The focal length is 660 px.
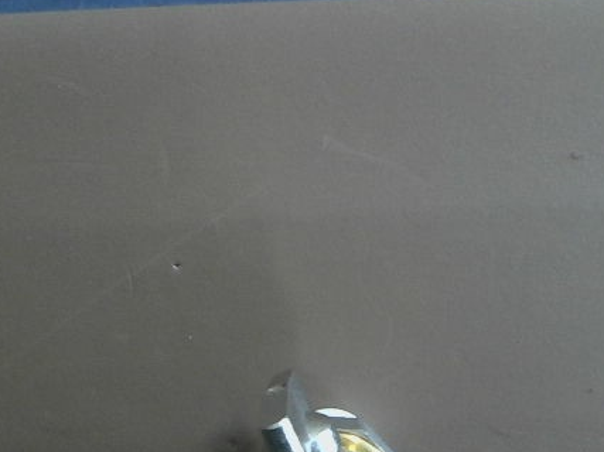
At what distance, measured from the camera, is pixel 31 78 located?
23.4 cm

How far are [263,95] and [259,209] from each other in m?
0.041

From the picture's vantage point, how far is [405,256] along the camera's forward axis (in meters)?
0.232

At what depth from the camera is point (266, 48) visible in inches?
9.14

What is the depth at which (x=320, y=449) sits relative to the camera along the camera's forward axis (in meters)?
0.180

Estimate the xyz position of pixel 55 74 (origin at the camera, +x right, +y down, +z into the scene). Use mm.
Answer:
(-88, -54, 234)

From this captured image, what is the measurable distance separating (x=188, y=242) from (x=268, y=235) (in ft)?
0.092

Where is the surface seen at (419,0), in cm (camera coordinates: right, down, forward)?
(4.2, -8.0, 23.1)

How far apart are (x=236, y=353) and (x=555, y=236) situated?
119 millimetres

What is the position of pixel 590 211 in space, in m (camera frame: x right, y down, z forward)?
(0.101, -0.005, 0.230)

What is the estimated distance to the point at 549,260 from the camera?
231mm

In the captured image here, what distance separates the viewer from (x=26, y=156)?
0.769ft

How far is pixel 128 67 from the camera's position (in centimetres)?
23.3

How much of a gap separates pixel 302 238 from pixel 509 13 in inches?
4.26

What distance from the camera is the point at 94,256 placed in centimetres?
23.4

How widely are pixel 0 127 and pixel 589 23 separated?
0.695ft

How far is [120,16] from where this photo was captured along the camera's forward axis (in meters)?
0.233

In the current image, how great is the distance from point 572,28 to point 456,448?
15.3 cm
